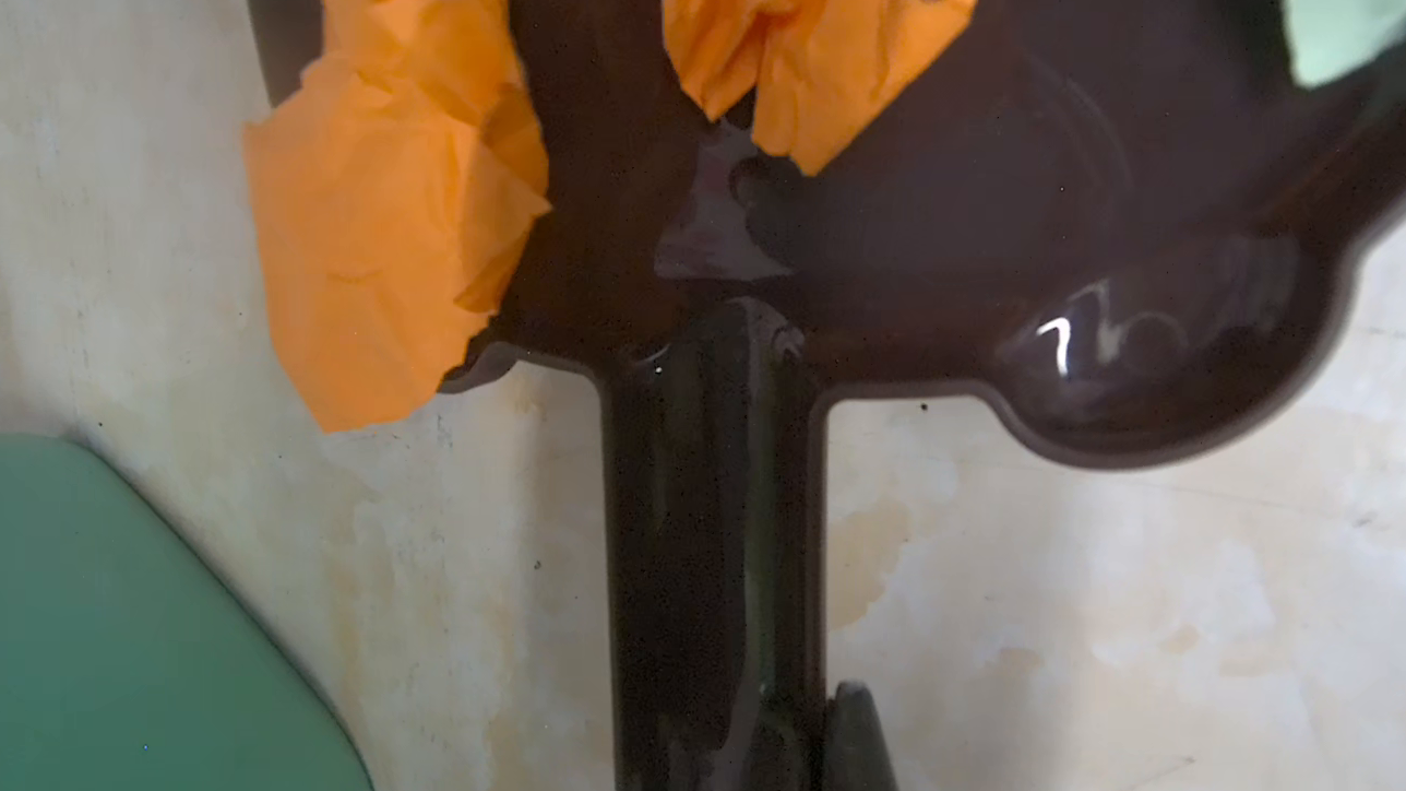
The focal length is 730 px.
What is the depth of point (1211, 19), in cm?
7.5
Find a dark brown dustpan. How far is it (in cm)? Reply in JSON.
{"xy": [1088, 232], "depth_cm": 8.0}
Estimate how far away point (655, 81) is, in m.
0.092
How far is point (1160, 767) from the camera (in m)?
0.112
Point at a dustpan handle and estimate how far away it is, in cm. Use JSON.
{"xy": [710, 414], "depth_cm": 8.8}
